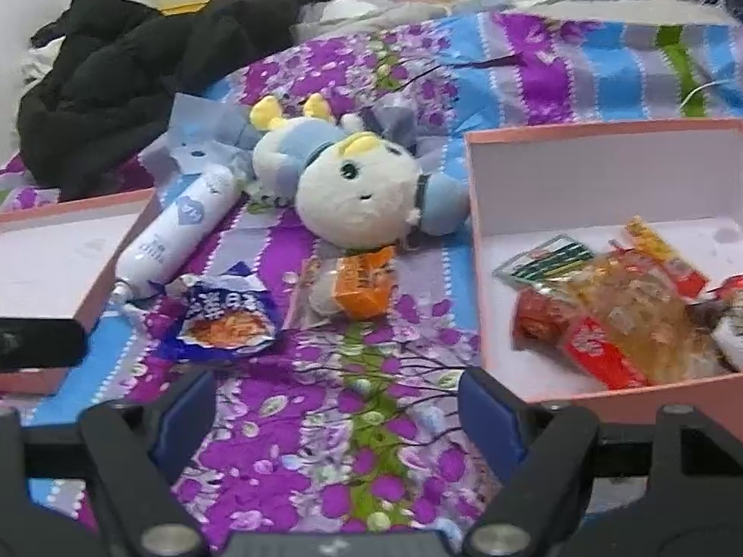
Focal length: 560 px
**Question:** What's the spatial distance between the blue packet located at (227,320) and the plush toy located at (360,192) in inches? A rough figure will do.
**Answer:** approx. 7in

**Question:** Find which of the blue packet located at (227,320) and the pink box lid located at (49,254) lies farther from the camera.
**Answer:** the pink box lid

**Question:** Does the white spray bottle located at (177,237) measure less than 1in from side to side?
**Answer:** no

